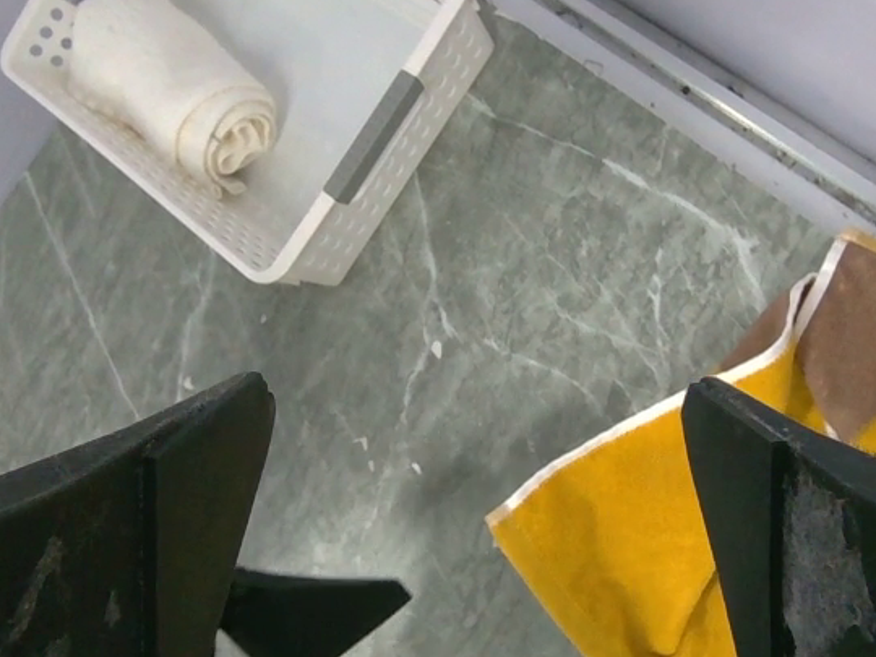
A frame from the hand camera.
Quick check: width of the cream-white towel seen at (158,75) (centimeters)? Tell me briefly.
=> The true width of the cream-white towel seen at (158,75) is 8.5cm.
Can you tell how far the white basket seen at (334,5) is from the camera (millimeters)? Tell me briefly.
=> The white basket seen at (334,5) has a depth from the camera of 498mm.
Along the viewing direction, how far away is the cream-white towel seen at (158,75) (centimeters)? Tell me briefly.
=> The z-distance from the camera to the cream-white towel seen at (158,75) is 45.9cm.
